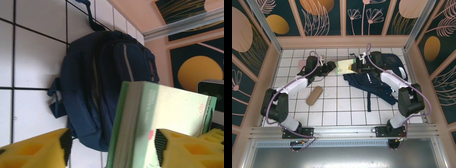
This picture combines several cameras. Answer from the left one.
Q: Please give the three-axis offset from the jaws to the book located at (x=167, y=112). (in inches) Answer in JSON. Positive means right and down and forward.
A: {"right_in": 1.8, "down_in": 0.0, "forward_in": 1.0}
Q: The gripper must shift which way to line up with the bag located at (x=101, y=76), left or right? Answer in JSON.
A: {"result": "left"}
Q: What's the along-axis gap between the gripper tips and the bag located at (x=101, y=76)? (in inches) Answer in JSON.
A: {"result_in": 6.7}
